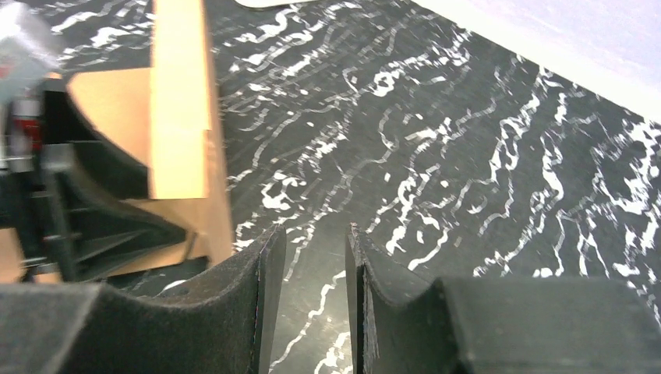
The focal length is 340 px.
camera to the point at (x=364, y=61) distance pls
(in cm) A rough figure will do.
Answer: 43 cm
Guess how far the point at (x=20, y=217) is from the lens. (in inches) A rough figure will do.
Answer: 8 in
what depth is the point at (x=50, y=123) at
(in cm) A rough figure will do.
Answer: 23 cm
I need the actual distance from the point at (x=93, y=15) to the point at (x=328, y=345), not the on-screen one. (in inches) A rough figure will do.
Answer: 19 in
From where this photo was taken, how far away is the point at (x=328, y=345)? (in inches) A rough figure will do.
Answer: 10 in
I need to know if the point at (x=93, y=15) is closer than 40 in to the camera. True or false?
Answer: true
